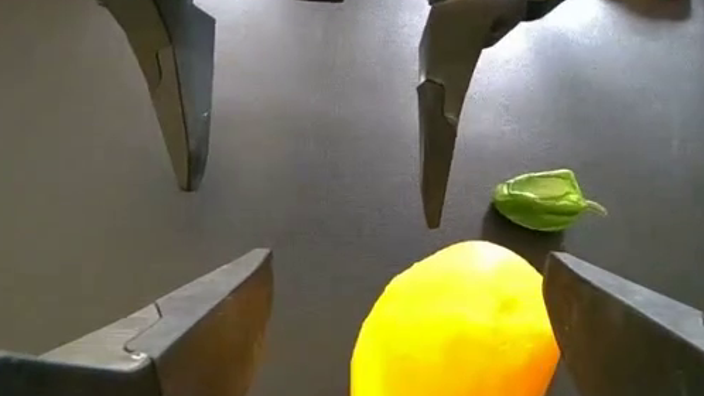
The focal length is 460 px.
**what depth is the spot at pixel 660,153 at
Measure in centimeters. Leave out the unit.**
25.6

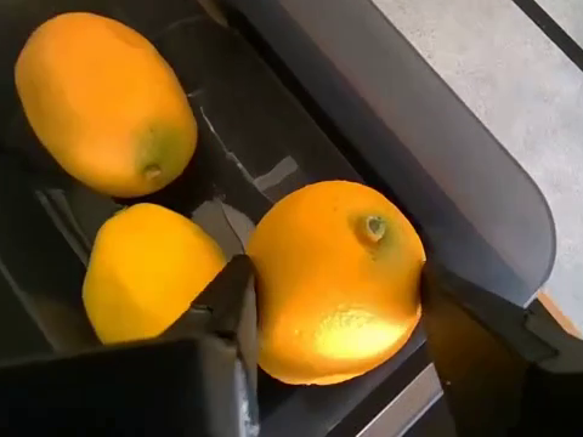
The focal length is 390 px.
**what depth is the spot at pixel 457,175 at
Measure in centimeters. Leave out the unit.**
13.7

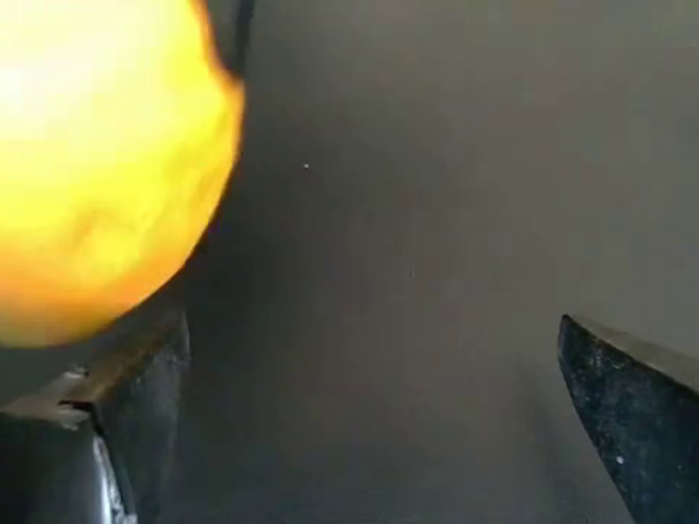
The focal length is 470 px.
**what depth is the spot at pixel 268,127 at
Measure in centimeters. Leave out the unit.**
17.8

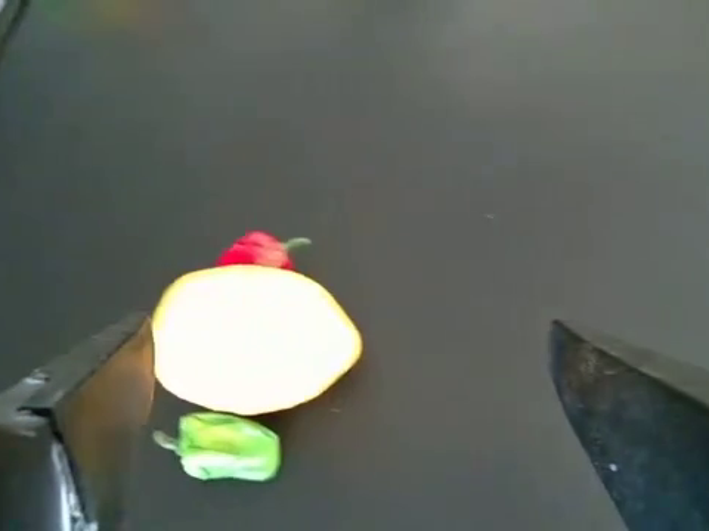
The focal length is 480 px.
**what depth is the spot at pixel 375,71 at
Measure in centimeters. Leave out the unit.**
28.7

